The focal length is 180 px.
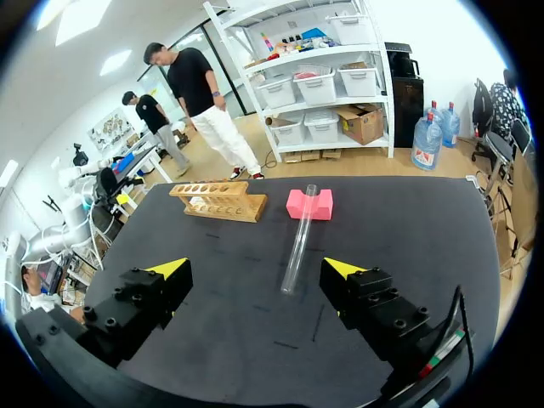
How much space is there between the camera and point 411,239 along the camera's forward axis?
0.212 meters

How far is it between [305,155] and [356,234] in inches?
60.81

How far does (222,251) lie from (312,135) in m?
1.416

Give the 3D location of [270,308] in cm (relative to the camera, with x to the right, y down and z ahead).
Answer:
(1.5, 16.9, 23.8)

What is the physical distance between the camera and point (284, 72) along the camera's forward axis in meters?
1.494

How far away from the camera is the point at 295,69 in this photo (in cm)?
142.5

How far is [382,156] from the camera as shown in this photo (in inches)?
52.63

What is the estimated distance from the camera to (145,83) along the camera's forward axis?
3546mm

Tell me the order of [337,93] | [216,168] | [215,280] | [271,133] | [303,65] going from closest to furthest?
1. [215,280]
2. [303,65]
3. [337,93]
4. [271,133]
5. [216,168]

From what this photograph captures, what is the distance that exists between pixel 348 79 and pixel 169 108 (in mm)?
4700

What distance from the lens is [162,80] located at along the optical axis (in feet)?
11.292

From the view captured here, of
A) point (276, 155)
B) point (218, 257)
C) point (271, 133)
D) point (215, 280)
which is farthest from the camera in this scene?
point (276, 155)

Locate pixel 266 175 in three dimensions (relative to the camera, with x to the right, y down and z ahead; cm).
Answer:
(5.4, -22.7, 181.3)

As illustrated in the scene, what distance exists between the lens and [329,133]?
140.1cm

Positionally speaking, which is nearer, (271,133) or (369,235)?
(369,235)

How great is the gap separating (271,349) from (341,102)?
144.5cm

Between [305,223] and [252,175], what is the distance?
153.2cm

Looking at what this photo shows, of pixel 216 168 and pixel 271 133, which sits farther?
pixel 216 168

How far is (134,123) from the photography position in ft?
12.121

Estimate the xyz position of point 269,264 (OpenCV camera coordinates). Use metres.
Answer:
(0.014, 0.115, 0.294)

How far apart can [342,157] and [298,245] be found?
150.3cm

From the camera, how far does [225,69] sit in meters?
2.777

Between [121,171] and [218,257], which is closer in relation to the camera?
[218,257]
